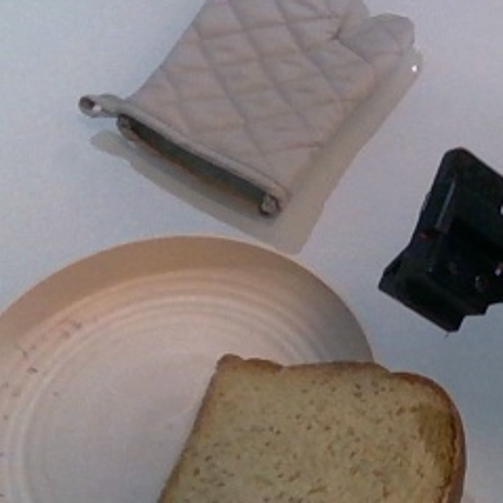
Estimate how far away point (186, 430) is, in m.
0.430
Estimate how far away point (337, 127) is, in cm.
57.1
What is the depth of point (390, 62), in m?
0.619
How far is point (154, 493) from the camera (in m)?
0.407
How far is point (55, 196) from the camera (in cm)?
57.3
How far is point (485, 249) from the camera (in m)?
0.279
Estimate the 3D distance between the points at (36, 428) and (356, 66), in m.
0.336
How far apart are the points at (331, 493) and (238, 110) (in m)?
0.300
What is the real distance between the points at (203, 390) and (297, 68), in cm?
27.2
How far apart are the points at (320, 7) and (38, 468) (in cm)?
41.1
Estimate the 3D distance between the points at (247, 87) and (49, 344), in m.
0.230
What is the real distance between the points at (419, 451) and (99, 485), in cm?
17.4
